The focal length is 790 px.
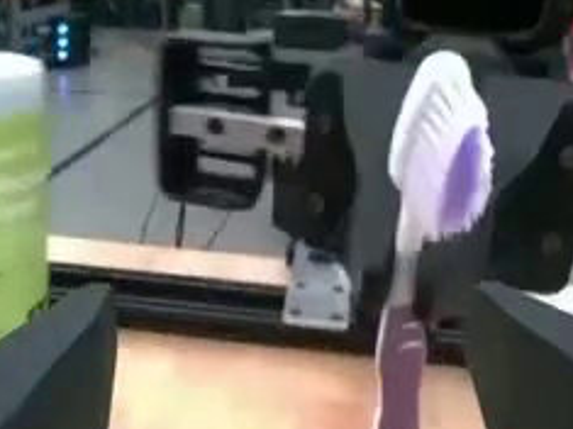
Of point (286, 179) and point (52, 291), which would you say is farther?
point (52, 291)

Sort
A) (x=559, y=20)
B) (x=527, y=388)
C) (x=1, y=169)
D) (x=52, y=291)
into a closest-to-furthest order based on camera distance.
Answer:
(x=527, y=388)
(x=559, y=20)
(x=1, y=169)
(x=52, y=291)

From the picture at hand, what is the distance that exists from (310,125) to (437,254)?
0.247 ft

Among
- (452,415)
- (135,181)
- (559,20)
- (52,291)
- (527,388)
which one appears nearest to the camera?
(527,388)

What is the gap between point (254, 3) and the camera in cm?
122.9

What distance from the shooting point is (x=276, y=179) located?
0.26 metres

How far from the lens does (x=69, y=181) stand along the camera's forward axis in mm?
3684

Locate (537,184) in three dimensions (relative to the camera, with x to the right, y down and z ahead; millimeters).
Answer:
(65, -8, 211)

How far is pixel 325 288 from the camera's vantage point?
0.65 m

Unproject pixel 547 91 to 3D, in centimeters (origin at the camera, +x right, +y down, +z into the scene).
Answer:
(6.7, -3.2, 21.0)

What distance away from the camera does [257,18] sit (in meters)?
1.23

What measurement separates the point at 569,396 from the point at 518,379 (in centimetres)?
1.1

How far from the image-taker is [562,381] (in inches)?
3.36

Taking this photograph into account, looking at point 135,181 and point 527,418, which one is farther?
point 135,181

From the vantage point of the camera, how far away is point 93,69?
5738 mm

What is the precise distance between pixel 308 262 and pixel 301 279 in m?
0.04

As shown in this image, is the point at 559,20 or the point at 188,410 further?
the point at 188,410

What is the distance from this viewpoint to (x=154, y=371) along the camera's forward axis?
1.826 feet

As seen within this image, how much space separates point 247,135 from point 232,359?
353mm

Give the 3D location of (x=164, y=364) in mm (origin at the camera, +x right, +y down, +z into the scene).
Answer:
(-88, 106, 565)

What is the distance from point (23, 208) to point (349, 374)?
10.09 inches

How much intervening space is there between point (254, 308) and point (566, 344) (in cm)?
55.0

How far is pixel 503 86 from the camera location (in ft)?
0.70
